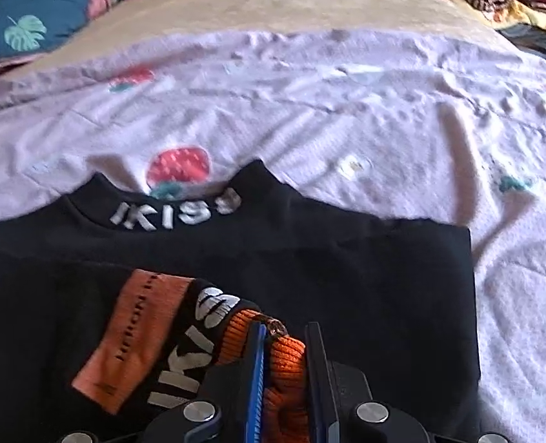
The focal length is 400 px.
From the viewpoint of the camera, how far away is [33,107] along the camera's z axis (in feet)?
1.532

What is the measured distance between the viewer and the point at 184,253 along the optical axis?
0.240 metres

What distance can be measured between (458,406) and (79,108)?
497 millimetres

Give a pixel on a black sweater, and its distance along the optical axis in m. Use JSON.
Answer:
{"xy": [352, 278], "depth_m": 0.214}

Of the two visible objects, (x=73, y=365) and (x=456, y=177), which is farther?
(x=456, y=177)

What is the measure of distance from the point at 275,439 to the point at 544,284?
0.685 ft

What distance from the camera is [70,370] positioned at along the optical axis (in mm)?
165

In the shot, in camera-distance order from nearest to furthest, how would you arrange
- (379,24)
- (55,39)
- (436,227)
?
(436,227)
(379,24)
(55,39)

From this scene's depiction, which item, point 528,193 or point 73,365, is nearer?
point 73,365

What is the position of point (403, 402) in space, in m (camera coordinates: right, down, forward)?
(0.058, 0.081, 0.157)

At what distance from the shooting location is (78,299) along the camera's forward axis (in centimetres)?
19.5

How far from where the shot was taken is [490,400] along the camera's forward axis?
0.158m

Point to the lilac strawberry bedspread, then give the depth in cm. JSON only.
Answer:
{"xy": [416, 104], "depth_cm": 39.7}

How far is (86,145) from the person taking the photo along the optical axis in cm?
37.3

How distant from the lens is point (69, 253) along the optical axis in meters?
0.245

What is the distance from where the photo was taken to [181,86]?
1.542 feet

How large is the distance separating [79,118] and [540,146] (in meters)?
0.517

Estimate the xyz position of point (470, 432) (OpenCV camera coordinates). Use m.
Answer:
(0.085, 0.091, 0.139)

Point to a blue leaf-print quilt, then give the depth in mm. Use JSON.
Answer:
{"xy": [49, 1], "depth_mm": 814}

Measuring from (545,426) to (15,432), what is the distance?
0.264m
